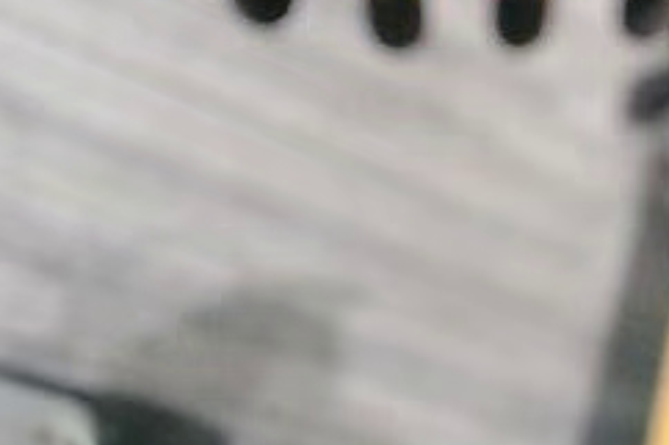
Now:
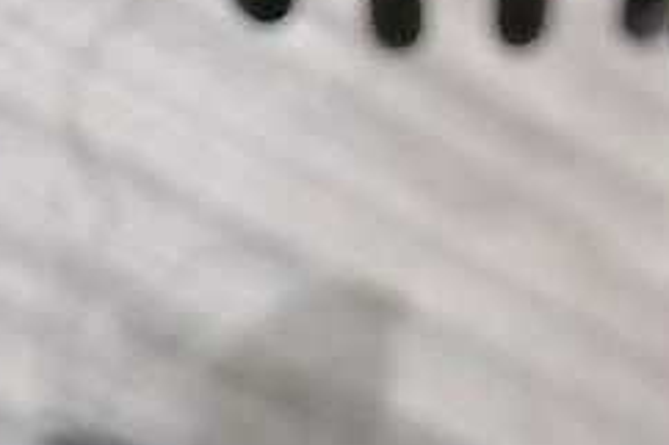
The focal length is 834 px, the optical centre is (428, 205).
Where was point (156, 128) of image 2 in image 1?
[14, 51]
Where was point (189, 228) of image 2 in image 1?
[62, 150]
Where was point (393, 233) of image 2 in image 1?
[275, 140]
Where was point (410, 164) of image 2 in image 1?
[285, 71]
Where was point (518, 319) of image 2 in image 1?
[406, 213]
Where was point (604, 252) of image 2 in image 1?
[484, 143]
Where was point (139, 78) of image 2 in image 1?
out of view
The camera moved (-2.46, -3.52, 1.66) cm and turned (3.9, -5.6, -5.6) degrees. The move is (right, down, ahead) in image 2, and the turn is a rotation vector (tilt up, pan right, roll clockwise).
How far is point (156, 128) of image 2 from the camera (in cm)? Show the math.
Match in image 1: (14, 51)
Lens distortion: small
With the camera's turn undone = (14, 51) rotated by (-3.9, 5.6, 5.6) degrees = (128, 80)
Shift in y = 80 - 128 = -48 px
Pixels from centre = 80 - 205 = -125 px
Depth = (focal length * move down - pixels from centre * move ahead) / shift = (834 * (-3.52) - (-125) * 1.66) / (-48) = (-2935.68 - (-207.5)) / (-48) = -2728.18 / (-48) = 56.8 cm
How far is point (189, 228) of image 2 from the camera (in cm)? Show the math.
Match in image 1: (62, 150)
Lens distortion: small
With the camera's turn undone = (62, 150) rotated by (-3.9, 5.6, 5.6) degrees = (160, 178)
Shift in y = 178 - 228 = -50 px
Pixels from centre = 178 - 205 = -27 px
Depth = (focal length * move down - pixels from centre * move ahead) / shift = (834 * (-3.52) - (-27) * 1.66) / (-50) = (-2935.68 - (-44.82)) / (-50) = -2890.86 / (-50) = 57.8 cm
